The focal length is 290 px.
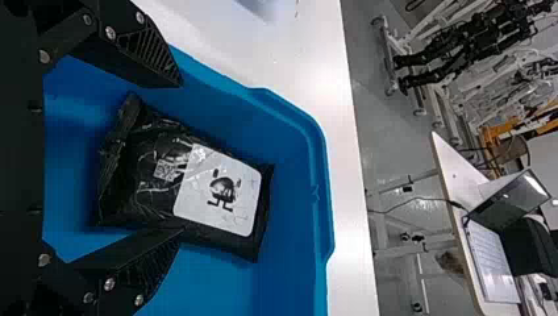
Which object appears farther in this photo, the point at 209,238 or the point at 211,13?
the point at 211,13

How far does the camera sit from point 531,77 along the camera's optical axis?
3.299 metres

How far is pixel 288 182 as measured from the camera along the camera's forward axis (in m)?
0.263

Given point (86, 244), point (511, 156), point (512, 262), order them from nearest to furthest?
1. point (86, 244)
2. point (512, 262)
3. point (511, 156)

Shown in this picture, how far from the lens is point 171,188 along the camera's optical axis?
0.195 metres

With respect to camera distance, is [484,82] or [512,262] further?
[484,82]

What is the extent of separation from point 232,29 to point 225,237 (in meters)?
0.253

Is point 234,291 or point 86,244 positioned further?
point 234,291

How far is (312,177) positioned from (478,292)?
2.724ft

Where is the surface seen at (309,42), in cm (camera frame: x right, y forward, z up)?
(4.5, 47.3, 18.9)

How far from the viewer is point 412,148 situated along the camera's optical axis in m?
2.874

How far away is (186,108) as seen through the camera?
0.725 ft

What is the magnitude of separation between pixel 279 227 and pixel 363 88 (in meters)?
2.463

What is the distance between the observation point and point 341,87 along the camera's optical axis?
0.500m

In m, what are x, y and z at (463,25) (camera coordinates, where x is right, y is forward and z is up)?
(1.662, 2.599, 1.206)

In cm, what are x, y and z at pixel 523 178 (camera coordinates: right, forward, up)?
(73.3, 86.4, -6.6)

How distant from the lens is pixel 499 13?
2423 millimetres

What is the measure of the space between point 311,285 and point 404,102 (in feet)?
10.873

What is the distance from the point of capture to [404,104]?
3.130m

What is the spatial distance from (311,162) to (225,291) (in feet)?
0.416

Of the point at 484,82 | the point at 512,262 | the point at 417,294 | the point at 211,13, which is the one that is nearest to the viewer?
the point at 211,13

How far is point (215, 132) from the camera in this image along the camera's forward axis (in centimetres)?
24.9

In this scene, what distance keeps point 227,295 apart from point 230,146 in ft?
0.416
